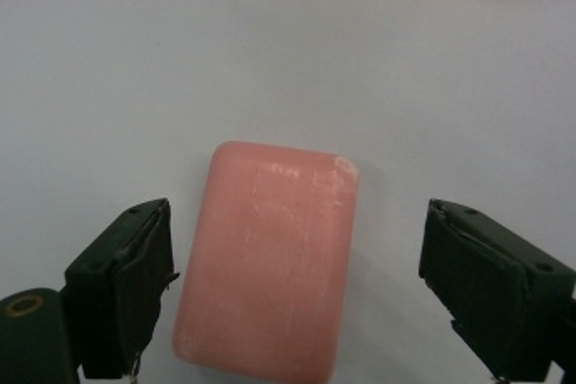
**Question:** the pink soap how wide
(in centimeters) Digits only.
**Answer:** 5.0

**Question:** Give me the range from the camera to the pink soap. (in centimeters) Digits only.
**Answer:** 11.0

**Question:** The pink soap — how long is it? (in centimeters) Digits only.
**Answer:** 7.3

